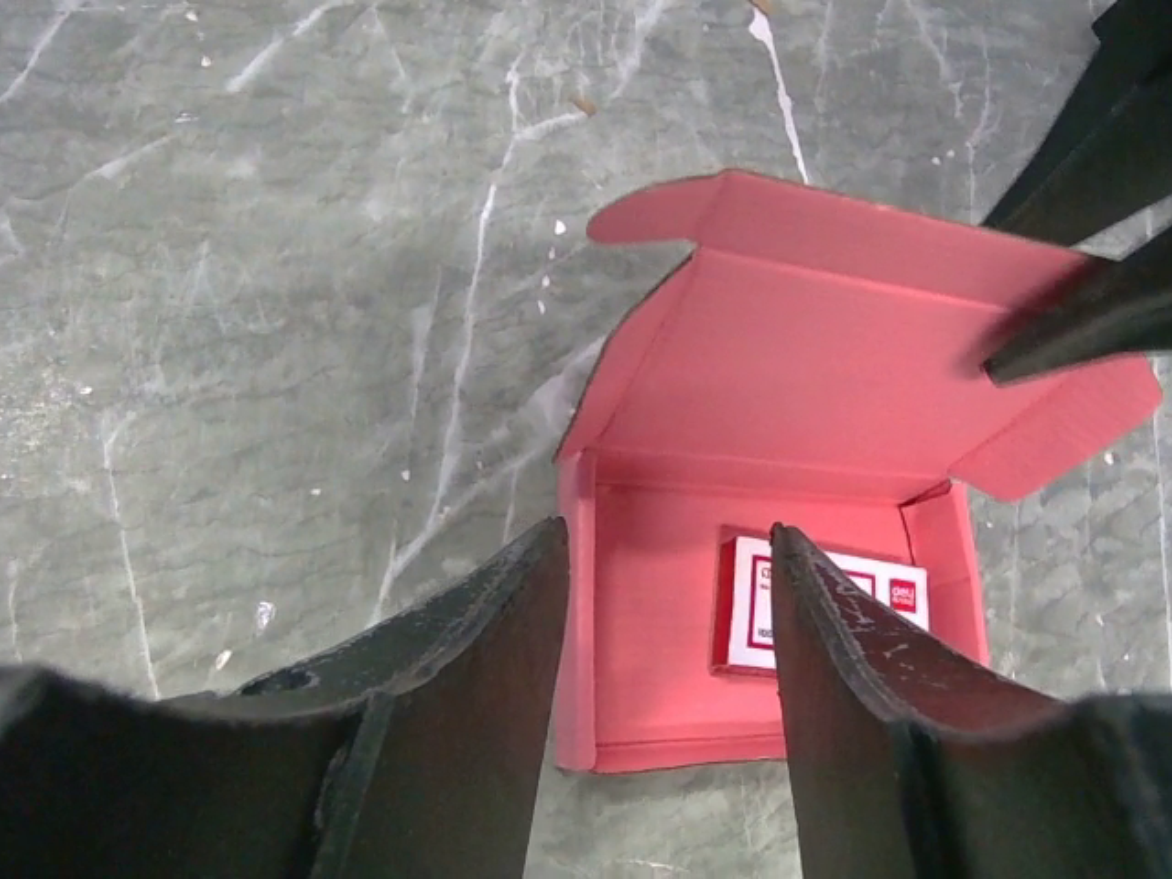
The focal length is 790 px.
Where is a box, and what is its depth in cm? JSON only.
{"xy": [792, 403], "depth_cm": 20.3}
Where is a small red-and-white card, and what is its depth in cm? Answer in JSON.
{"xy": [738, 612], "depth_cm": 22.5}
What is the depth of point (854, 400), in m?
0.203
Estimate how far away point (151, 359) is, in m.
0.203
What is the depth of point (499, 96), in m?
0.264
